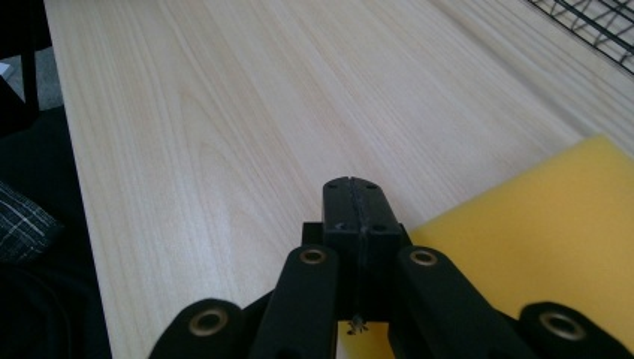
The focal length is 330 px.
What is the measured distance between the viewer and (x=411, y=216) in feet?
0.449

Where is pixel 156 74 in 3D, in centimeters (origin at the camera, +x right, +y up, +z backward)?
(-9.9, 6.5, -19.9)

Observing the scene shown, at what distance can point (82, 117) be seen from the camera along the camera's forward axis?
0.642ft

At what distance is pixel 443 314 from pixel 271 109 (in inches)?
5.52

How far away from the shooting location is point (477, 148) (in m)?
0.144

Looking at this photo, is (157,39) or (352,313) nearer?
(352,313)

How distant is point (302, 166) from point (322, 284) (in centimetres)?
9.8

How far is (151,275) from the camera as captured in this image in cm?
14.6

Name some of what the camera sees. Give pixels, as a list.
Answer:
- yellow sponge (539, 240)
- wire basket (597, 26)

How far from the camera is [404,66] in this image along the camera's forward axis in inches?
6.68

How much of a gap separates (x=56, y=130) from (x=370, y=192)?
279mm

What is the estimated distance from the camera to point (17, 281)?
0.711 ft

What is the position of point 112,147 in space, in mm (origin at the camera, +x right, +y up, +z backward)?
(-114, 18, -182)

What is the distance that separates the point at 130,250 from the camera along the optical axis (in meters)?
0.153

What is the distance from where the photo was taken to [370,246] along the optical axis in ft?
0.243

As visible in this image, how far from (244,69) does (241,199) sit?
3.19 inches

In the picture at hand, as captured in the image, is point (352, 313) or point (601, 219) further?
point (601, 219)

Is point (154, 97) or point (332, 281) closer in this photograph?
point (332, 281)
